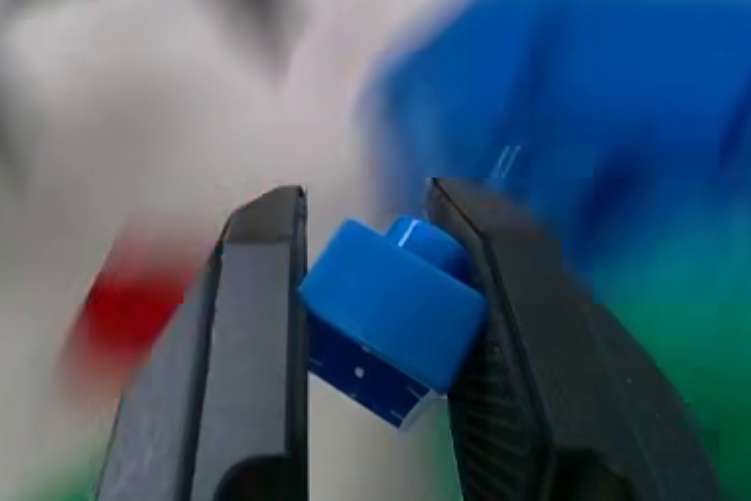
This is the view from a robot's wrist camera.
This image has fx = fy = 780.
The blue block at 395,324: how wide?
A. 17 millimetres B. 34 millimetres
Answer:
A
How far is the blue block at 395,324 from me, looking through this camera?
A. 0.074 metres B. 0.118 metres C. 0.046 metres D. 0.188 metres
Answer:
A
